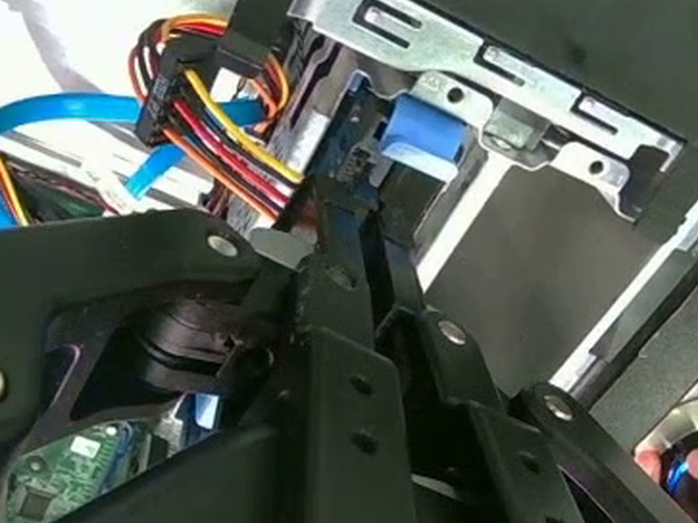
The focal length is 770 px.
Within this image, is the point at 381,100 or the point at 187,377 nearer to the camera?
the point at 187,377

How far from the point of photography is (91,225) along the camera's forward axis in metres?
0.10

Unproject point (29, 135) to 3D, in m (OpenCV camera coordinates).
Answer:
(-0.133, -0.053, 0.310)

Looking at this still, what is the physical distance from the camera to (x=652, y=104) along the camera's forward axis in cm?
14.6

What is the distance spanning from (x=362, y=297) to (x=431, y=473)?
0.03 m

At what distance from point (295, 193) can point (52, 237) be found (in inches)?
2.76

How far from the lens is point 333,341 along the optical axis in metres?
0.10

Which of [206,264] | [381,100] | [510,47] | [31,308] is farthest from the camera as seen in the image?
[381,100]

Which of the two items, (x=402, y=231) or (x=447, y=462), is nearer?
(x=447, y=462)

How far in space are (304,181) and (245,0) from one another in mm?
37

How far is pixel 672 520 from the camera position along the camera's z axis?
0.337ft

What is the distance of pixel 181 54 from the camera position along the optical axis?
0.516 feet

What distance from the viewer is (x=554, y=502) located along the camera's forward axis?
0.291 feet

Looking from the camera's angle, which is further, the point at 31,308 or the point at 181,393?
the point at 181,393

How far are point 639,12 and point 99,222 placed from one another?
0.10m

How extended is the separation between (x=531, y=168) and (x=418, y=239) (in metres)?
0.03

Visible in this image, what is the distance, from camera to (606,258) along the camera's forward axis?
7.77 inches

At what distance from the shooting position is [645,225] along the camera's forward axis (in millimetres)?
165

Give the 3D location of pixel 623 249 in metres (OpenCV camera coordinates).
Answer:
(0.066, -0.003, 0.189)

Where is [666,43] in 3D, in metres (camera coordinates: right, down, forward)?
(0.057, -0.039, 0.141)

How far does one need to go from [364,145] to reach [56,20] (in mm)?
189

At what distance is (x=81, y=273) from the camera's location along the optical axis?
88 mm

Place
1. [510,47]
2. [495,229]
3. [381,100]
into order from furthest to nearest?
1. [495,229]
2. [381,100]
3. [510,47]
